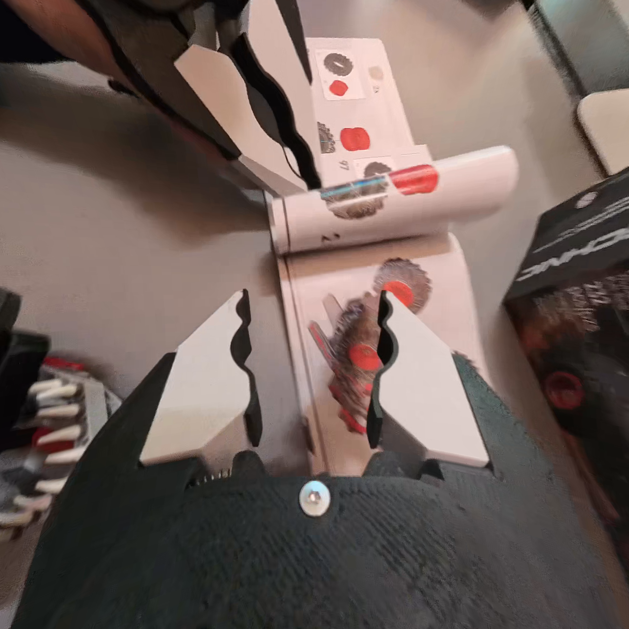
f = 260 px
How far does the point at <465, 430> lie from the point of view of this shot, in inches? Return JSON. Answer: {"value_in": 2.6}
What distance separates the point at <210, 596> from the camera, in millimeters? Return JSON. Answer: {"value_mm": 39}
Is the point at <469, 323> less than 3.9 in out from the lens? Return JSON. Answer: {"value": false}
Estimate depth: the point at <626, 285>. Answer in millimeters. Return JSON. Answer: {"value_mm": 127}
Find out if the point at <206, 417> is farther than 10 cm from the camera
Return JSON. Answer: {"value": false}
